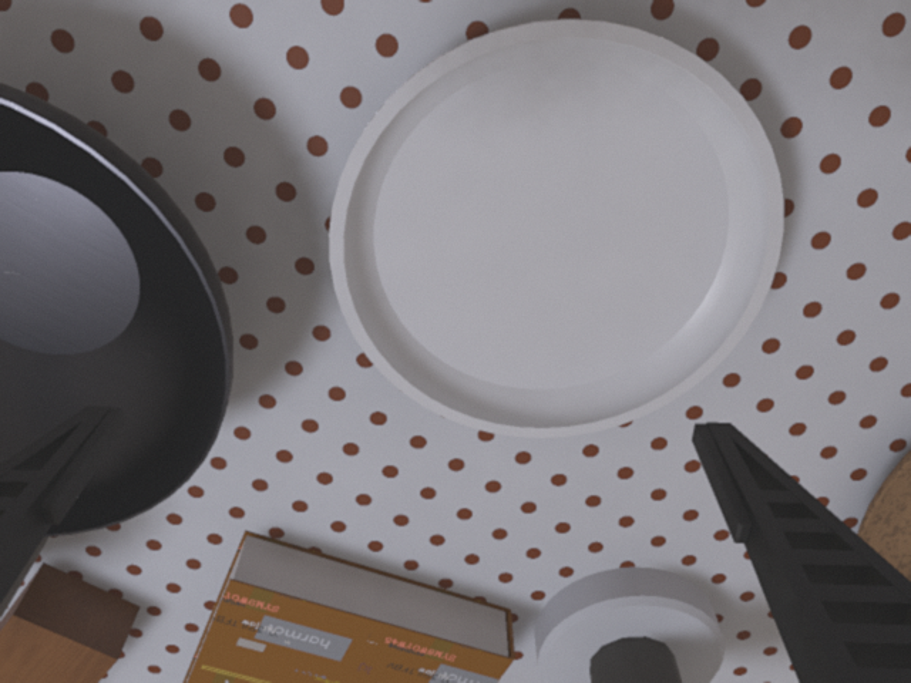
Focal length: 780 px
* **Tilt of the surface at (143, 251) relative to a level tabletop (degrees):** 29 deg
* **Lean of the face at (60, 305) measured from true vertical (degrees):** 90 deg
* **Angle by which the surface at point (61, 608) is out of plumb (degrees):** 0 deg
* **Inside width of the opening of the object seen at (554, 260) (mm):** 144 millimeters
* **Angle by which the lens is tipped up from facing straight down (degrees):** 31 deg
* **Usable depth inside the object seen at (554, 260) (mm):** 13 millimeters
